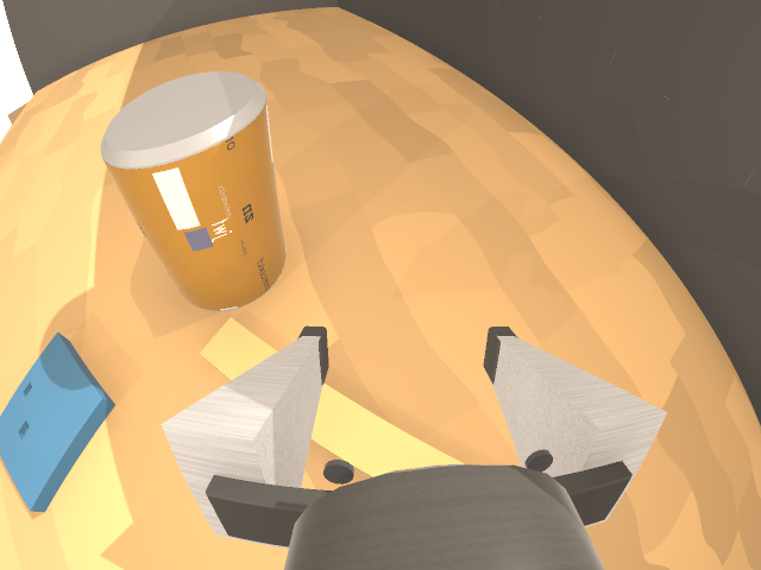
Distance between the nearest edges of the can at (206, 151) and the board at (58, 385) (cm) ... 8 cm
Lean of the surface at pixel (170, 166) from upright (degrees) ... 2 deg
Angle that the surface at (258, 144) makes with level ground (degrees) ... 90 deg
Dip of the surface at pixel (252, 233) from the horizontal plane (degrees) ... 90 deg
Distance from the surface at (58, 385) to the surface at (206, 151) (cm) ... 16 cm
